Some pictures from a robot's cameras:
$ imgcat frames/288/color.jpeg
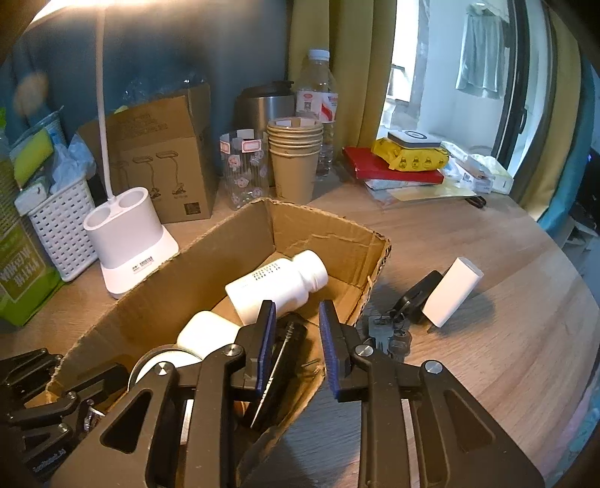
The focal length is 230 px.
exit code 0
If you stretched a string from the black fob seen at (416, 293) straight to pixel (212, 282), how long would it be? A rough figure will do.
0.17 m
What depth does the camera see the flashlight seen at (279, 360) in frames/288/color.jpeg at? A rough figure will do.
0.14 m
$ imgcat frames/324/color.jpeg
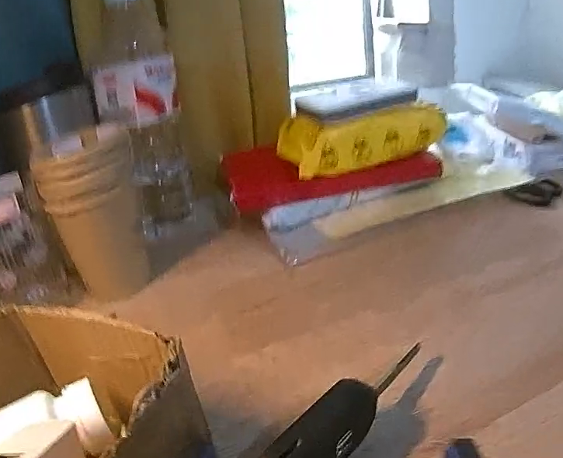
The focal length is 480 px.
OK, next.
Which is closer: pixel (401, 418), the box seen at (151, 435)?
the box seen at (151, 435)
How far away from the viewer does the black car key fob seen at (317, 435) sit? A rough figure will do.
0.17 m
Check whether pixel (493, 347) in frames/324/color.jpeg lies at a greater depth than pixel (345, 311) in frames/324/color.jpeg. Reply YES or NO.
NO
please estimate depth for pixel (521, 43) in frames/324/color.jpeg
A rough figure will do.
2.09 m
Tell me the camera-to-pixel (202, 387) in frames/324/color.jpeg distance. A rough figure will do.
0.25 m
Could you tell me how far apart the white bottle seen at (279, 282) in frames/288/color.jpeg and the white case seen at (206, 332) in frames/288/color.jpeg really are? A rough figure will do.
0.07 m
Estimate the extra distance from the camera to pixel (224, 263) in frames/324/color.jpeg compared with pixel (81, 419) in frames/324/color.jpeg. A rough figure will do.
0.18 m
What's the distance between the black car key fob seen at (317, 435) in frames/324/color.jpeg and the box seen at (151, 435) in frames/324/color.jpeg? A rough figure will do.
0.06 m
